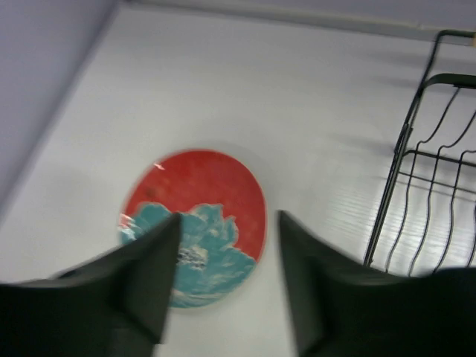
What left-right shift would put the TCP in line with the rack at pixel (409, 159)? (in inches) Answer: right: 9 inches
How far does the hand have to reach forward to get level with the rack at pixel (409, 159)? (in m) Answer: 0.19 meters
